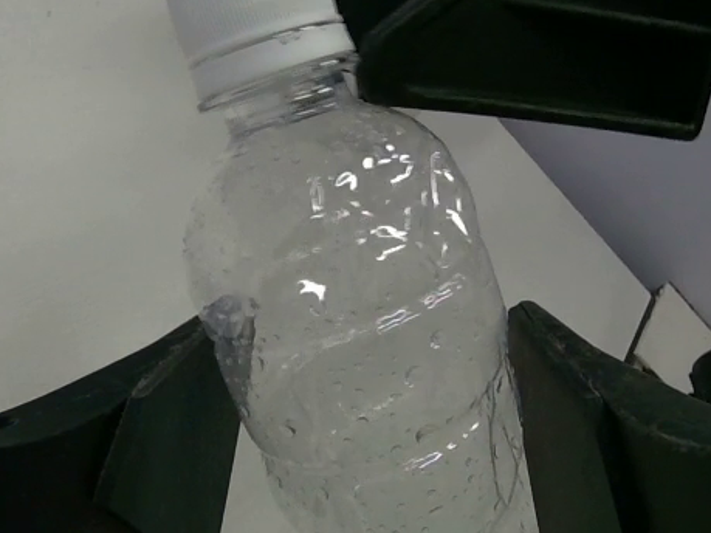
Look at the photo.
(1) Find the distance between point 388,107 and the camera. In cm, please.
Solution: The range from the camera to point 388,107 is 12 centimeters.
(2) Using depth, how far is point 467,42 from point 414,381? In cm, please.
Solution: Point 467,42 and point 414,381 are 7 centimeters apart.
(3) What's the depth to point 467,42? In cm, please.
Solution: The z-distance from the camera to point 467,42 is 12 centimeters.
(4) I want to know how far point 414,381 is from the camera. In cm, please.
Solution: Relative to the camera, point 414,381 sits at a depth of 11 centimeters.
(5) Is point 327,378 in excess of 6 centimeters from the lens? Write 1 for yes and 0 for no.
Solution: 1
